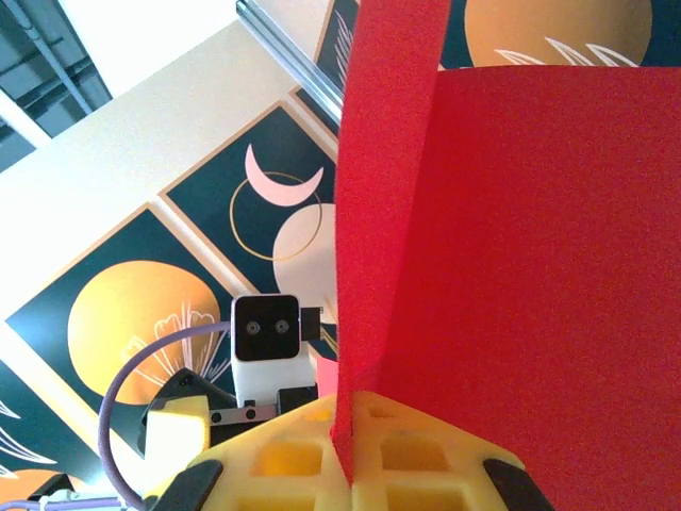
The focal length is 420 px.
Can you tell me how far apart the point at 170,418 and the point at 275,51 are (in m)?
0.91

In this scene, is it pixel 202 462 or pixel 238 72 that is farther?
pixel 238 72

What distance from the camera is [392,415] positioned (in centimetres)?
7.8

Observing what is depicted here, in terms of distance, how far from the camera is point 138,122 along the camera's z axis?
0.83 m

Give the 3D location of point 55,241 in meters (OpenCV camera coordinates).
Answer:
(-0.513, -0.034, 0.751)

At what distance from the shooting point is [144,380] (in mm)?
700

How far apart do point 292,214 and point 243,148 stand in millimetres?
168

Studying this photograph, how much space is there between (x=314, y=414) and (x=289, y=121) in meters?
0.88

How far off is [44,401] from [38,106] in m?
2.82

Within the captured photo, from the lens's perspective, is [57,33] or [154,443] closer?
[154,443]

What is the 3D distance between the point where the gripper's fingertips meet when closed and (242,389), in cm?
18.8

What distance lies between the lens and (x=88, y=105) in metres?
2.97

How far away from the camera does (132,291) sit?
2.466 ft

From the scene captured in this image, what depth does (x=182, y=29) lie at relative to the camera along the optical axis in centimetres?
121.8

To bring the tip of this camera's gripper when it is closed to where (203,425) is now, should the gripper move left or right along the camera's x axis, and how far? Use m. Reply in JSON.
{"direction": "left", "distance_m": 0.057}

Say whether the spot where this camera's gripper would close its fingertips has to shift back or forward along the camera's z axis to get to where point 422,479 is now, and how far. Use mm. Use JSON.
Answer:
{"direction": "back", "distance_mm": 34}

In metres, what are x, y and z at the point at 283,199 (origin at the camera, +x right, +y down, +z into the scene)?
(-0.116, -0.124, 0.862)

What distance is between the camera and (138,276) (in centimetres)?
75.9

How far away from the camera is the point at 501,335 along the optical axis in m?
0.14

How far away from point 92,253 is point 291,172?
15.90 inches

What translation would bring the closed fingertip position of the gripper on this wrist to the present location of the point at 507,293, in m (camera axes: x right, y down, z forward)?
(0.056, -0.023, 0.052)

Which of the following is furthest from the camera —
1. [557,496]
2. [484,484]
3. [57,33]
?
[57,33]

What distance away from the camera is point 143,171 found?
0.81m

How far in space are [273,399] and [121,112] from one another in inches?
31.05

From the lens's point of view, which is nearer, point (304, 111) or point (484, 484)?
point (484, 484)

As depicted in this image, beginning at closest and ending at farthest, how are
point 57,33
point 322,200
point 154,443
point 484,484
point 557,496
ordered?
point 484,484
point 557,496
point 154,443
point 322,200
point 57,33

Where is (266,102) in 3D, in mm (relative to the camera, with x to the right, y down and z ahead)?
(-156, -334, 890)
